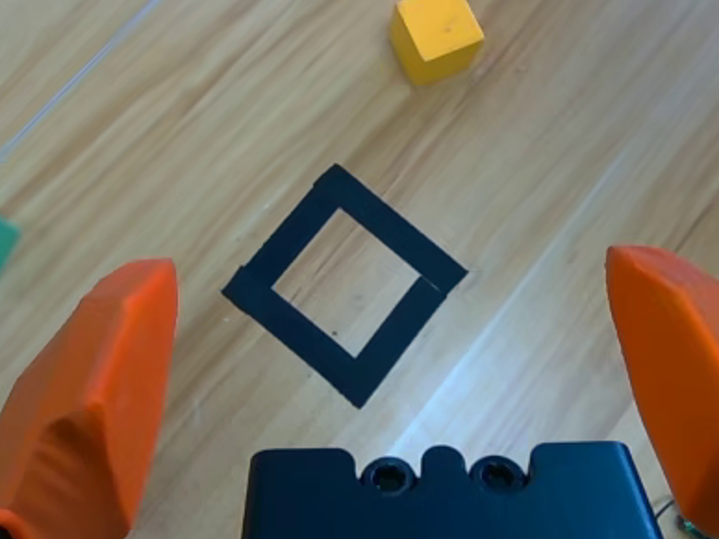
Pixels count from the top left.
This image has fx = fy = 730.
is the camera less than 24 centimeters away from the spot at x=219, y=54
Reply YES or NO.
NO
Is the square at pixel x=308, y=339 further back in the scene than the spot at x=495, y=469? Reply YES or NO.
YES
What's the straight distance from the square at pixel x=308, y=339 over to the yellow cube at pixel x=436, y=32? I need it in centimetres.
19.1 centimeters
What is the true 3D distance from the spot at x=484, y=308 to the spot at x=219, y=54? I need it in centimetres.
22.3 centimeters
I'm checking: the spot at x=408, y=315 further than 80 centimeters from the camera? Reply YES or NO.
NO
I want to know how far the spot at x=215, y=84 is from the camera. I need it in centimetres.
44.0 centimeters
